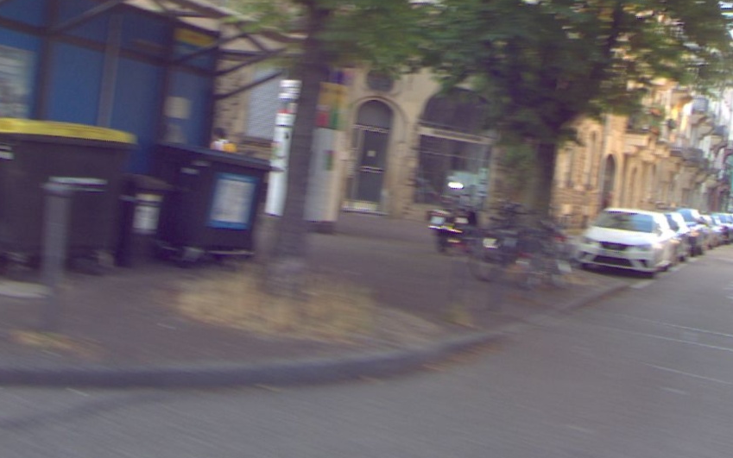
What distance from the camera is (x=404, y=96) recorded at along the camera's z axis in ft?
77.8

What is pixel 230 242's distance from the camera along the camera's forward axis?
31.8ft

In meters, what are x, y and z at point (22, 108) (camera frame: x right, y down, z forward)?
(-3.22, -1.09, 7.91)

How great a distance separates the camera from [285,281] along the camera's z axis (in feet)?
25.0

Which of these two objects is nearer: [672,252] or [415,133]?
[672,252]

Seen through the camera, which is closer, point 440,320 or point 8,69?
point 8,69

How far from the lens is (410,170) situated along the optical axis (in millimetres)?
24103

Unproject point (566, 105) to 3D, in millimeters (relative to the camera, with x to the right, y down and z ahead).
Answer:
(3652, -2171, 15395)

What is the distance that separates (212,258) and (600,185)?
26.8 m

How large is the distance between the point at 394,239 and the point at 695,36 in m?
7.32

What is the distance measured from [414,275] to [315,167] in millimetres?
5263

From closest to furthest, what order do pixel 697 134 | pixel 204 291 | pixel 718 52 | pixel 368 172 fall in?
pixel 204 291, pixel 718 52, pixel 368 172, pixel 697 134

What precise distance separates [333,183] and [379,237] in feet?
6.26

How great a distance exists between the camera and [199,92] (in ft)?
33.4

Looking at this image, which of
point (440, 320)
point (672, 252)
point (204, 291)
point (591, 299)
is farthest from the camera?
point (672, 252)

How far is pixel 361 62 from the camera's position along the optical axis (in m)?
7.77

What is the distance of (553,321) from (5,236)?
22.6 feet

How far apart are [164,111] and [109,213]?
206cm

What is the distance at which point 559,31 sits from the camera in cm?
1249

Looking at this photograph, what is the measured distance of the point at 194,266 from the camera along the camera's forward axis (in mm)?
9348

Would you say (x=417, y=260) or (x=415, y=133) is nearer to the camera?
(x=417, y=260)

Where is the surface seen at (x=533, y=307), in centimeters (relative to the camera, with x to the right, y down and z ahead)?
(230, 102, 1179)

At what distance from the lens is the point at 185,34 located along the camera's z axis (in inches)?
385
